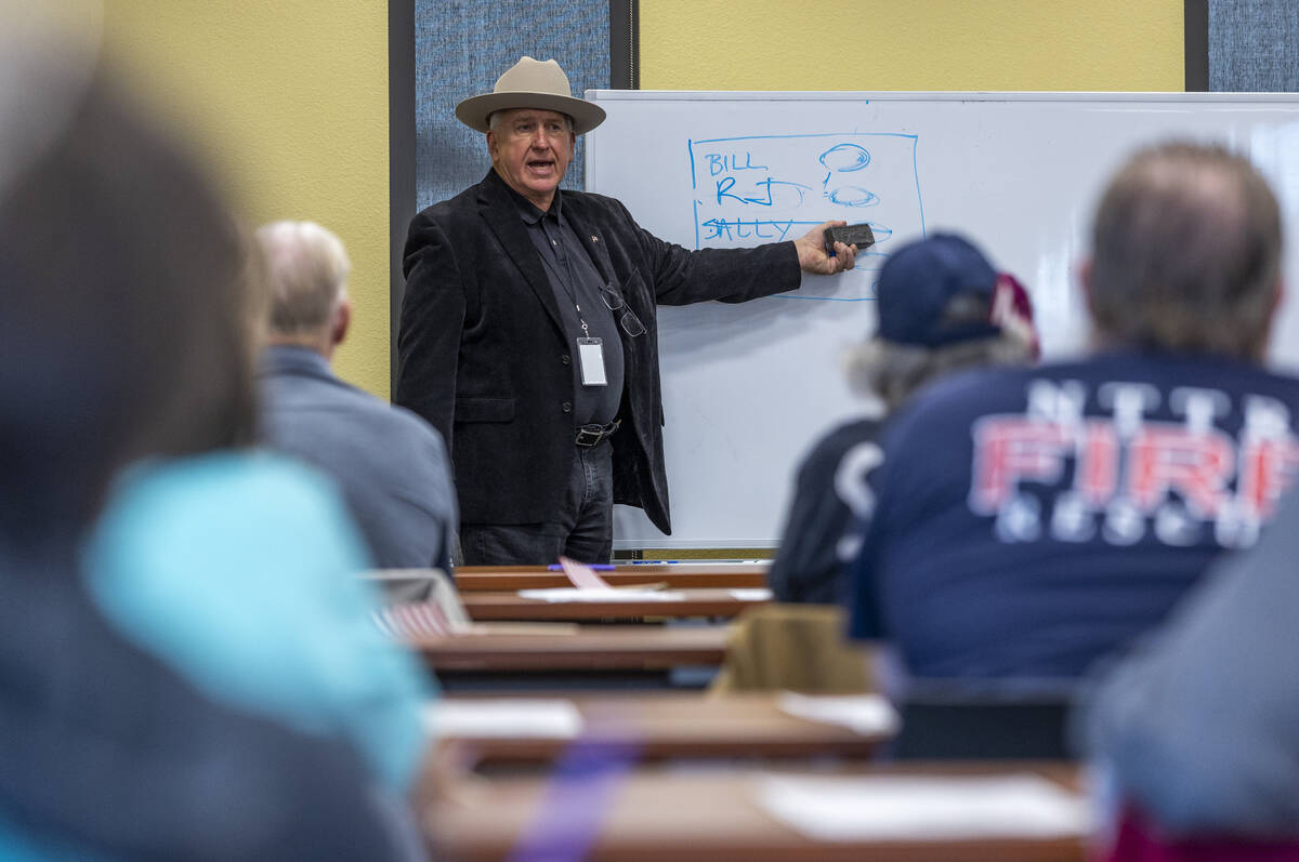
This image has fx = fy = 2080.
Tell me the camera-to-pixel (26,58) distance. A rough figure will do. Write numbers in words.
Six feet.
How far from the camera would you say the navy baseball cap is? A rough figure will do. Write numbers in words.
Nine feet.
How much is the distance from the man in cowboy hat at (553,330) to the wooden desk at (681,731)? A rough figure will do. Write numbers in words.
Eight feet.
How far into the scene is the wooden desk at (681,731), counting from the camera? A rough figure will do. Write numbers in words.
Seven feet.
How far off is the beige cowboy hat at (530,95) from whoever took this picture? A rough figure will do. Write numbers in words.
Fifteen feet.
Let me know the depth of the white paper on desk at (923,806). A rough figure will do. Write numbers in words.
Six feet.
